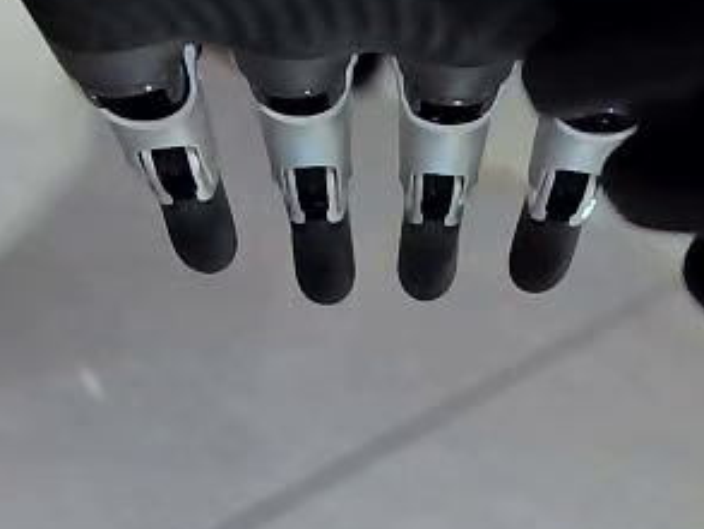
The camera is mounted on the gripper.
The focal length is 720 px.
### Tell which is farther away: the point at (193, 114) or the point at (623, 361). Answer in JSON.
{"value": "point at (623, 361)"}

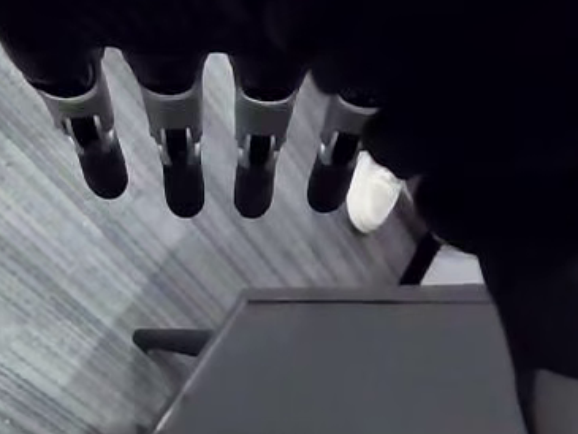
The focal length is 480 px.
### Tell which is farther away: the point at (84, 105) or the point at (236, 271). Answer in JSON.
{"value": "point at (236, 271)"}

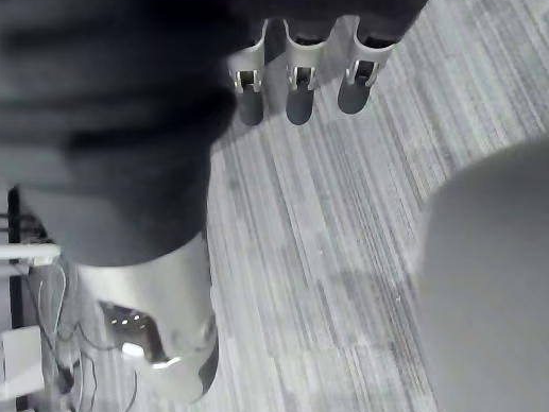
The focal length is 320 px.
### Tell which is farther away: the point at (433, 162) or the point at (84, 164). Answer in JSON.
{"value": "point at (433, 162)"}

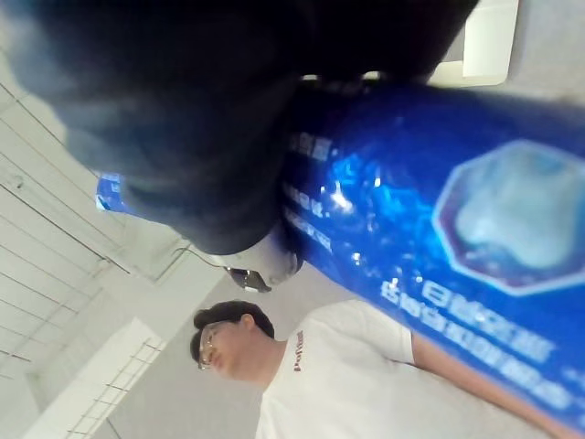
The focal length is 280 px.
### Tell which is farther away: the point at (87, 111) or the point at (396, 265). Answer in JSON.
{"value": "point at (396, 265)"}

